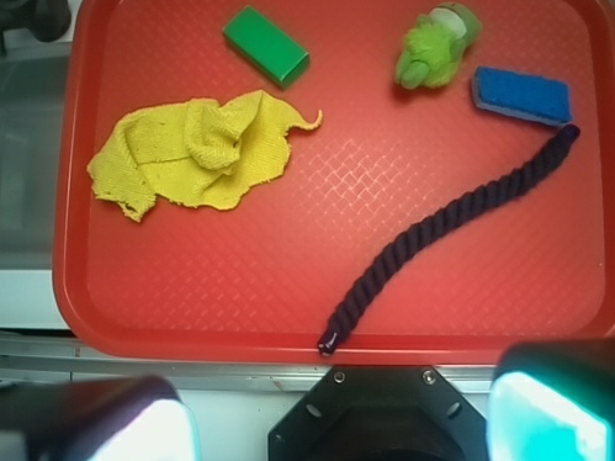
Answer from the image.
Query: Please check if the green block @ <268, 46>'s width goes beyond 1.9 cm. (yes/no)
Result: Yes.
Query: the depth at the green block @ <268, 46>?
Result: Its depth is about 27.5 cm.
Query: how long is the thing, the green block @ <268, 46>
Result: Estimated 6.3 cm.
